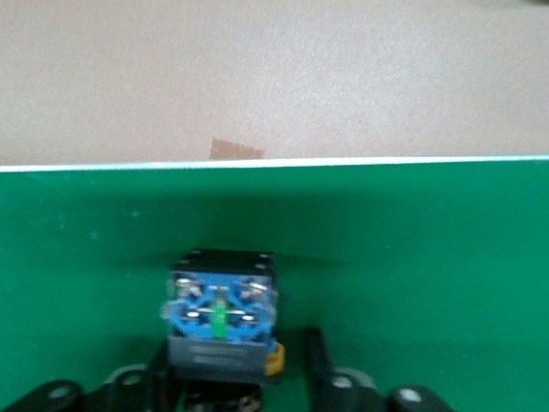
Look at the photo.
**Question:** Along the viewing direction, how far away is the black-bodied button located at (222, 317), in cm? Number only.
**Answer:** 11.9

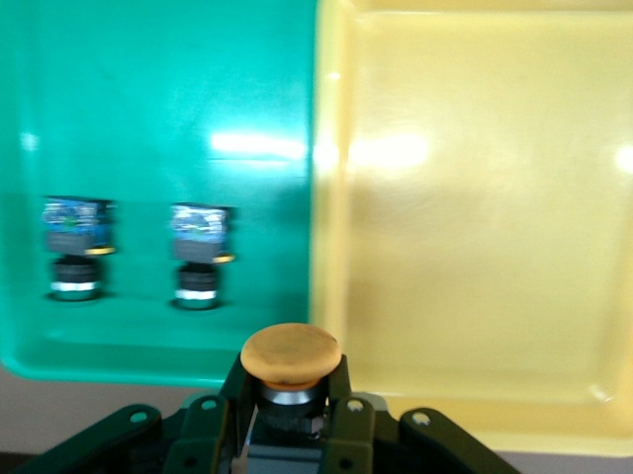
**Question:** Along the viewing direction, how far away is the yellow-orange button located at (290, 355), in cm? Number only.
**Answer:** 14.2

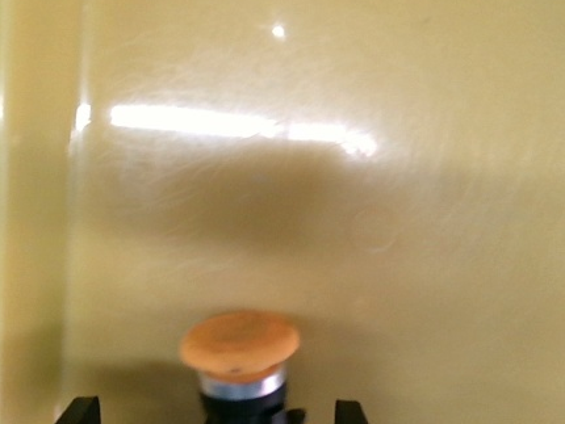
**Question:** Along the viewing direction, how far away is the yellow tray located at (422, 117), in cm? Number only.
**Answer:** 17.8

